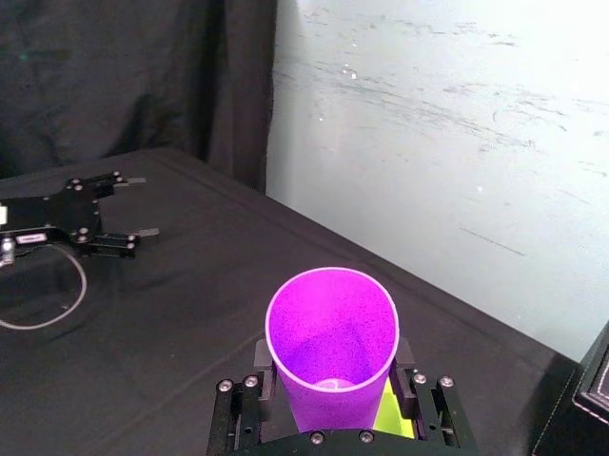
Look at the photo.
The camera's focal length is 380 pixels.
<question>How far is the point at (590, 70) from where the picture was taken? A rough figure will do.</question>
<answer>20 in.</answer>
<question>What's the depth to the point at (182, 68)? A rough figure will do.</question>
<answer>30 in.</answer>
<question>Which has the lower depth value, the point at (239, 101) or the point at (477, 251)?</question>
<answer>The point at (477, 251).</answer>
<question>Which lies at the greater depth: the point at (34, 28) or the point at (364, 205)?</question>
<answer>The point at (364, 205).</answer>
